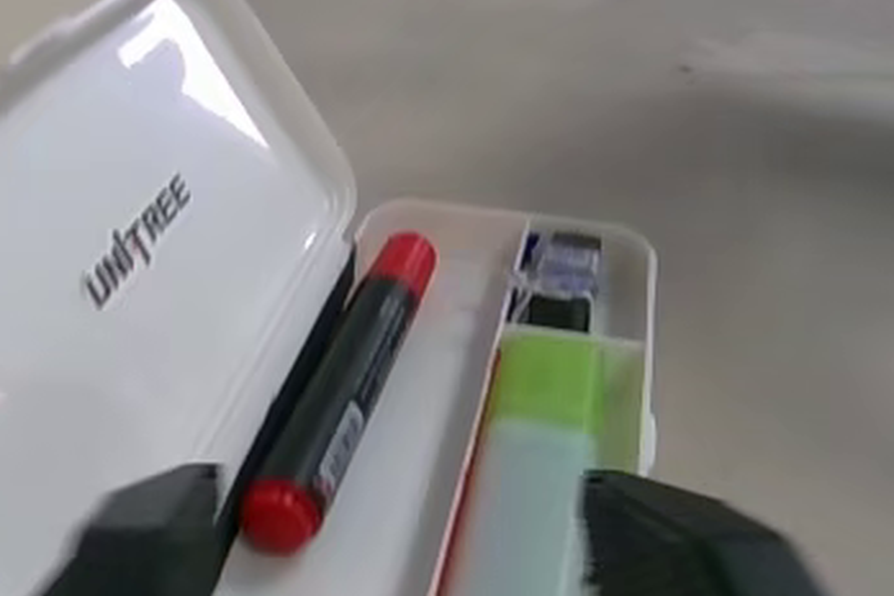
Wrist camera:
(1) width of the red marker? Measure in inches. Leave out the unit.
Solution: 0.7
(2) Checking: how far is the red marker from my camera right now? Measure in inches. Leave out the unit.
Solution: 9.0
